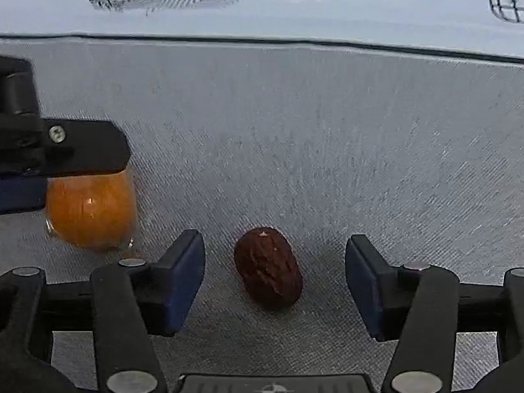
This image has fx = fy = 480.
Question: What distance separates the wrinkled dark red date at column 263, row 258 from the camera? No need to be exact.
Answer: ~0.18 m.

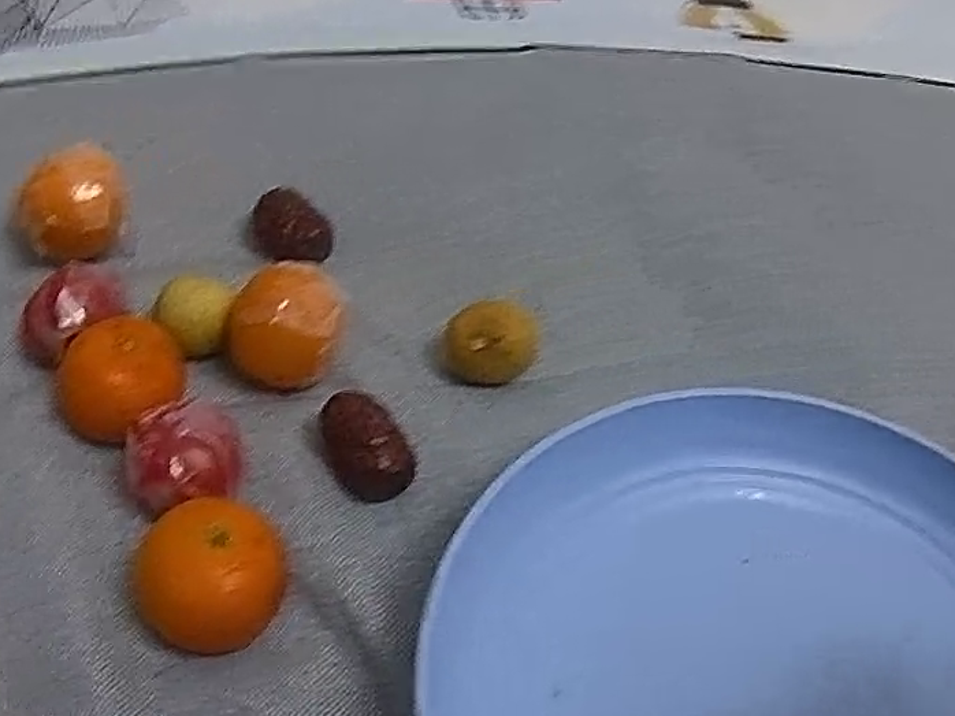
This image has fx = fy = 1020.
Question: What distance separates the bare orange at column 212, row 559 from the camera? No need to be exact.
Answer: ~0.23 m.

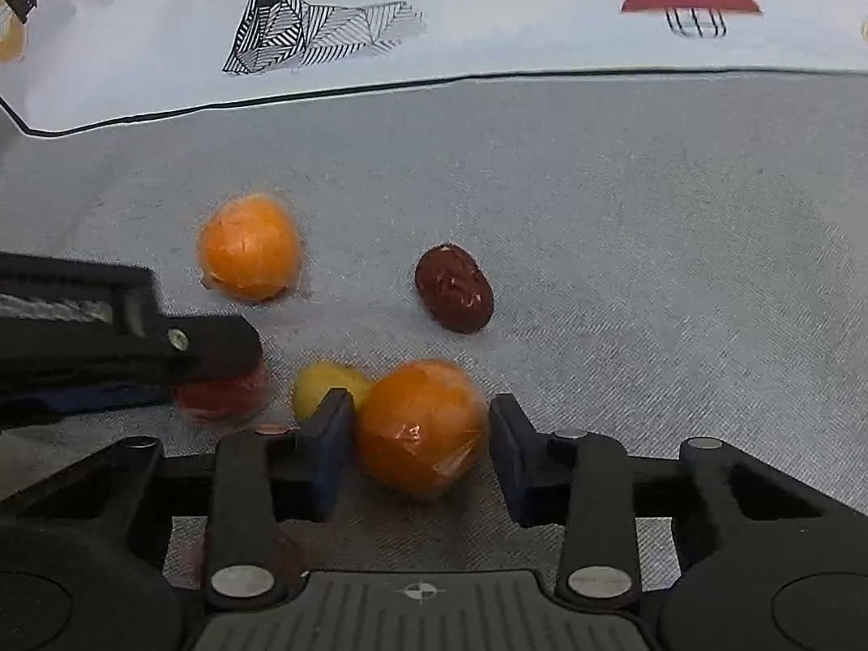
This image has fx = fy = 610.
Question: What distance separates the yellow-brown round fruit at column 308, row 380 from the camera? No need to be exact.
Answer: ~0.18 m.

